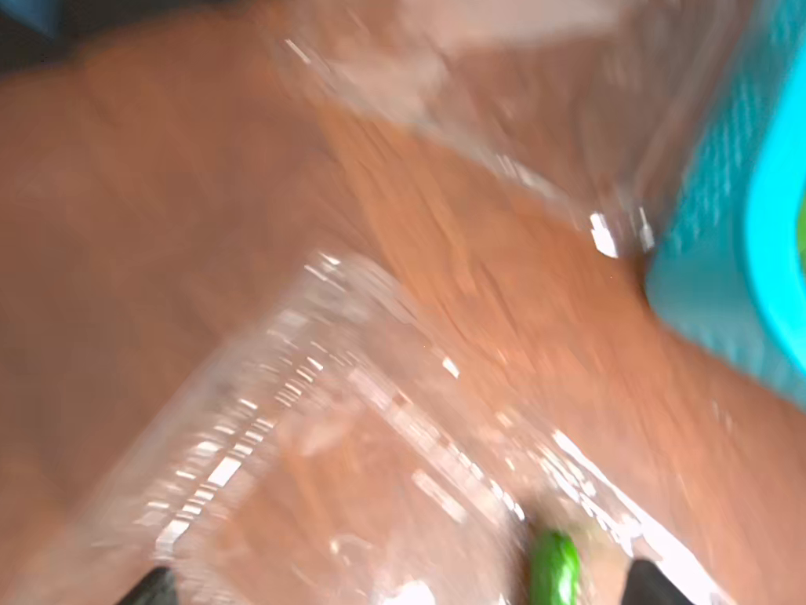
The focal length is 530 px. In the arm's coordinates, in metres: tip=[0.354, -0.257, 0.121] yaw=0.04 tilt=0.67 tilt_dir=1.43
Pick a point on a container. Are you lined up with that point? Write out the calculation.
Container: pixel (335, 493)
Going straight down, the gripper lands at: (371, 473)
Error right in the image: about -0.012 m
Error up in the image: about -0.007 m
Image right, in the arm's axes = (cos(yaw), sin(yaw)) = (cos(0.04), sin(0.04)) = (0.999, 0.040)
Image up, in the arm's axes = (-sin(yaw), cos(yaw)) = (-0.040, 0.999)
Move = error right * image right + error up * image up = -0.012 * (0.999, 0.040) + (-0.007) * (-0.040, 0.999) = (-0.012, -0.007) m
Target = tip + move = (0.354, -0.257) + (-0.012, -0.007) = (0.342, -0.264) m
Distance to move = sqrt((-0.012)^2 + (-0.007)^2) = 0.014 m
Lined up (within 0.02 m)? 0.014 < 0.02, so yes
